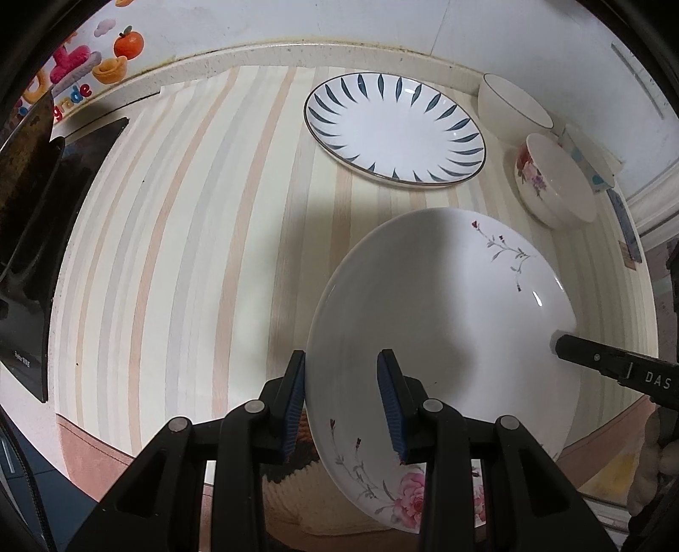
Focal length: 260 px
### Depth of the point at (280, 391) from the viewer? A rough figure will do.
0.08 metres

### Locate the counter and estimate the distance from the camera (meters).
(190, 254), 0.18 metres

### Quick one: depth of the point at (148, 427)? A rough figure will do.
0.14 metres

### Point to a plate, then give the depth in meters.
(441, 322), 0.16 metres

